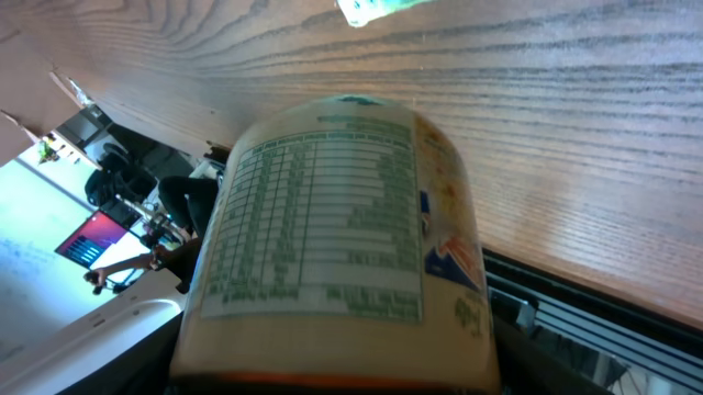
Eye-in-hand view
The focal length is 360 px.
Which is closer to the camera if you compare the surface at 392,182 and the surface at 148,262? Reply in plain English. Of the surface at 392,182 and the surface at 148,262, the shallower in depth is the surface at 392,182.
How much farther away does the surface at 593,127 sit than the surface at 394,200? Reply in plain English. The camera's distance to the surface at 593,127 is greater than its distance to the surface at 394,200 by 8.4 centimetres.
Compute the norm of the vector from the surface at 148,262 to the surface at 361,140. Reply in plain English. The segment joining the surface at 148,262 and the surface at 361,140 has a length of 33.1 centimetres.
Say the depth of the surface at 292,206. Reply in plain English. The camera is separated from the surface at 292,206 by 7.3 centimetres.
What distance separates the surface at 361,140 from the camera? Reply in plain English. The surface at 361,140 has a depth from the camera of 7.9 centimetres.
